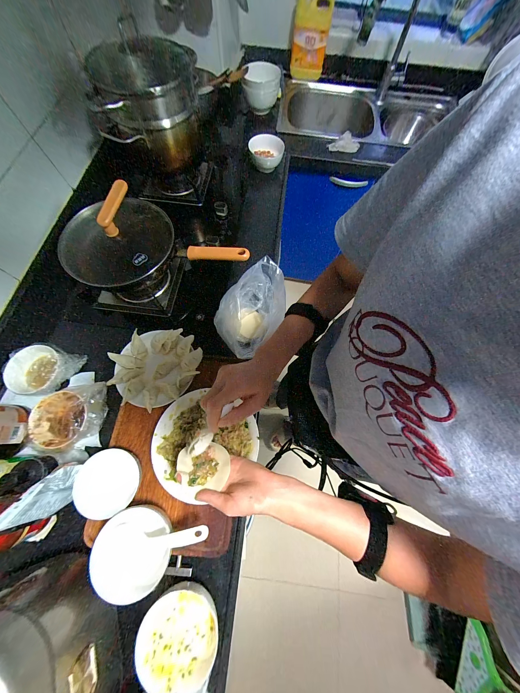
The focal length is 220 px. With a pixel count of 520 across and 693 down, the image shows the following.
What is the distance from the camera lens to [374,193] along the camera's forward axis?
263mm

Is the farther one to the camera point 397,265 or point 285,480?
point 285,480

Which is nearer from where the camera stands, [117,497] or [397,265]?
[397,265]

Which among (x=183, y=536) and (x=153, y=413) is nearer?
(x=183, y=536)

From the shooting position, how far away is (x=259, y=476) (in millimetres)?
323

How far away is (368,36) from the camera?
816 mm

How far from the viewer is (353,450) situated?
28.3 cm

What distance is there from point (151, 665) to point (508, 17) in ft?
7.16

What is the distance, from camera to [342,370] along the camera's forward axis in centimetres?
27.8

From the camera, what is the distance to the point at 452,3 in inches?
33.54

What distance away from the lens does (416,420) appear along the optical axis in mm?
188

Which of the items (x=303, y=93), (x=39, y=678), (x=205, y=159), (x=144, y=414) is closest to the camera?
(x=39, y=678)

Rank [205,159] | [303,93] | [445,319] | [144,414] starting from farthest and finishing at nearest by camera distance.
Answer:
[303,93], [205,159], [144,414], [445,319]

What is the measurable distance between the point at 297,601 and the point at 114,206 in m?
2.47

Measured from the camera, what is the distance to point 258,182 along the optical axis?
893mm

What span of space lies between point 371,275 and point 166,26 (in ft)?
4.20

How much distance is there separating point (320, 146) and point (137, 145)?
0.67 m

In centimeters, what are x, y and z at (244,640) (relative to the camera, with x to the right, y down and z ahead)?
(-9.5, 183.5, 137.3)

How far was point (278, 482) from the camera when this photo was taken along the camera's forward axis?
0.32 meters

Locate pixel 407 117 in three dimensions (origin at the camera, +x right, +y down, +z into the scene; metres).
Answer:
(0.662, -1.029, 0.988)

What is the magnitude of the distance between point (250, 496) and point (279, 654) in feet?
6.43

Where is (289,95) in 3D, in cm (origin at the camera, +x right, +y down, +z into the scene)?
(13.6, -117.8, 103.4)

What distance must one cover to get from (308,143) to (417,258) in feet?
3.30
